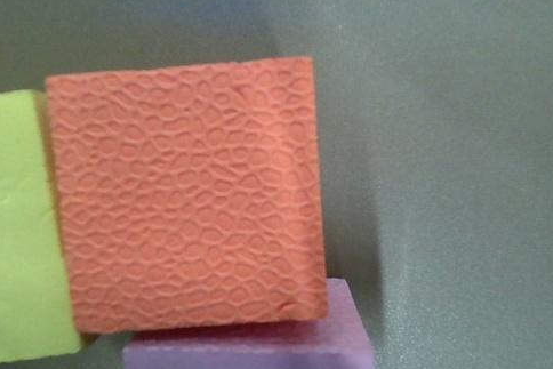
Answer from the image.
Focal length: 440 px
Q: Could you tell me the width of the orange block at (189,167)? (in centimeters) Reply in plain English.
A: The width across the orange block at (189,167) works out to 6 cm.
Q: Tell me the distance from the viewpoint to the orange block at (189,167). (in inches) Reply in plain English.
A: Measured from the camera, the orange block at (189,167) is 4 in away.
